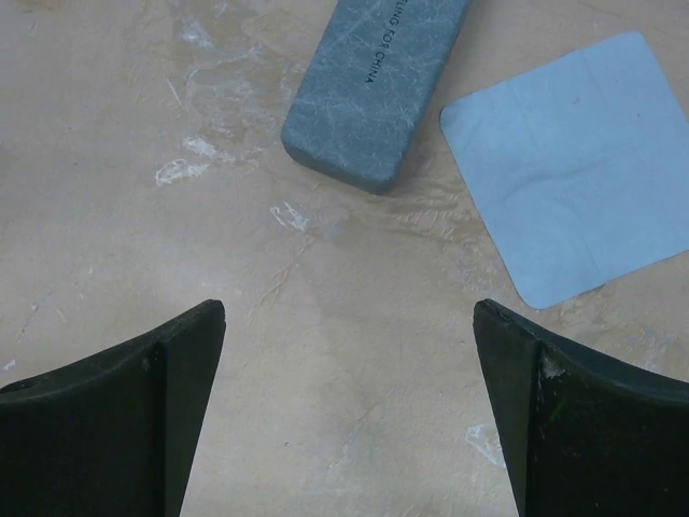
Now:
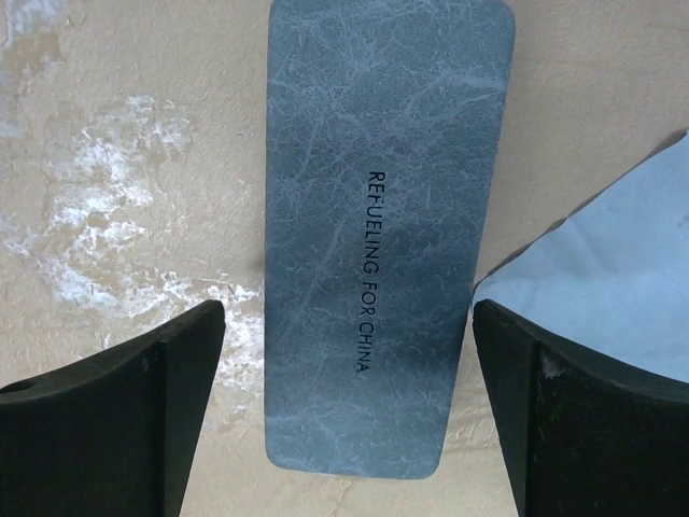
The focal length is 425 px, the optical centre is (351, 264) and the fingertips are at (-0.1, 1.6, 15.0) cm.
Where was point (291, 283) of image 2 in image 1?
[347, 17]
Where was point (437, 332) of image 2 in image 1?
[420, 69]
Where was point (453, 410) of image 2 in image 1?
[408, 196]
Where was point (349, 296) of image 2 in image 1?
[376, 34]
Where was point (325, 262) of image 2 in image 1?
[370, 11]
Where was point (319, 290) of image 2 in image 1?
[361, 25]
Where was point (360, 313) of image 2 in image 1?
[379, 45]
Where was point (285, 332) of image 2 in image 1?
[332, 43]
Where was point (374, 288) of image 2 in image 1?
[392, 33]
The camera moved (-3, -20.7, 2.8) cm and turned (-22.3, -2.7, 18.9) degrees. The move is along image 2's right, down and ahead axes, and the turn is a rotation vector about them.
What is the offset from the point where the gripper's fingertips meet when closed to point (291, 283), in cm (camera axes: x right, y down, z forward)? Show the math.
Match in image 1: (347, 17)
Lens distortion: small
With the camera's turn undone = (347, 17) rotated by (22.3, 2.7, -18.9) degrees = (223, -263)
Disparity in y = -263 − 283 = -546 px
Pixels from centre = -263 − 264 = -527 px
Depth = (focal length × move down − pixels from centre × move ahead) ÷ disparity = (425 × (-20.7) − (-527) × 2.8) ÷ (-546) = (-8797.5 − (-1475.6)) ÷ (-546) = -7321.9 ÷ (-546) = 13.4 cm
Right of the camera = (x − centre x) × depth ÷ focal length = (291 − 351) × 13.4 ÷ 425 = -1.9 cm
Down from the camera = (y − centre y) × depth ÷ focal length = (283 − 264) × 13.4 ÷ 425 = 0.6 cm
Offset = (right, down, depth) − fingertips = (-1.9, 0.6, 13.4) − (-0.1, 1.6, 15.0) = (-1.8, -1.0, -1.6) cm
Is that point where the fingertips would close? no
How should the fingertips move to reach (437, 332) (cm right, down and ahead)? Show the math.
Match in image 1: (420, 69)
Lens distortion: small
With the camera's turn undone = (420, 69) rotated by (22.3, 2.7, -18.9) degrees = (343, -213)
Disparity in y = -213 − 332 = -545 px
Pixels from centre = -213 − 264 = -477 px
Depth = (focal length × move down − pixels from centre × move ahead) ÷ disparity = (425 × (-20.7) − (-477) × 2.8) ÷ (-545) = (-8797.5 − (-1335.6)) ÷ (-545) = -7461.9 ÷ (-545) = 13.7 cm
Right of the camera = (x − centre x) × depth ÷ focal length = (437 − 351) × 13.7 ÷ 425 = 2.8 cm
Down from the camera = (y − centre y) × depth ÷ focal length = (332 − 264) × 13.7 ÷ 425 = 2.2 cm
Offset = (right, down, depth) − fingertips = (2.8, 2.2, 13.7) − (-0.1, 1.6, 15.0) = (2.9, 0.6, -1.3) cm
Is that point where the fingertips would close? maybe
